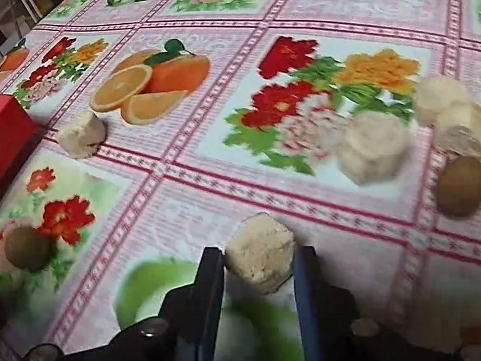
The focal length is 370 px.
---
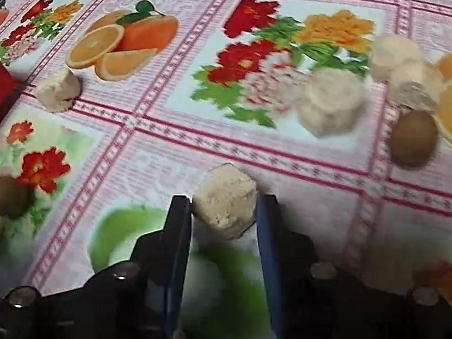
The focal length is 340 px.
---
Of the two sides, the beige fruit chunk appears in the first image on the right.
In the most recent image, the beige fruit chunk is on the right.
